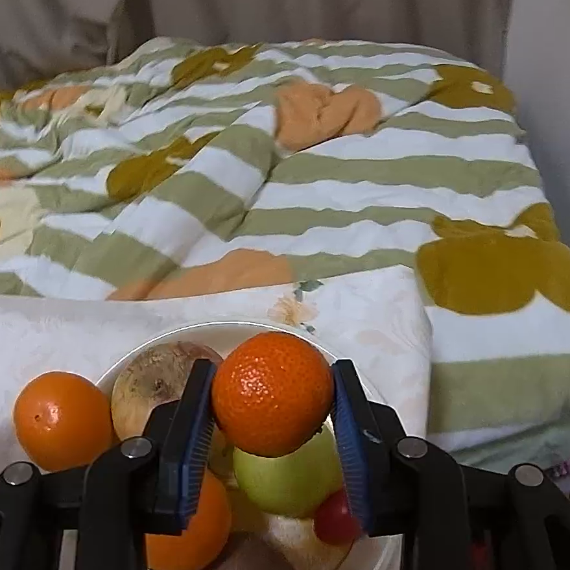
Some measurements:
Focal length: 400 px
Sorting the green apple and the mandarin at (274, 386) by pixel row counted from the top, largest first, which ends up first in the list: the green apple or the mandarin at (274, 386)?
the green apple
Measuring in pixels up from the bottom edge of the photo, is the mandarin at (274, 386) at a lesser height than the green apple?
no
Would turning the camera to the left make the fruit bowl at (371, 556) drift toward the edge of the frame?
yes
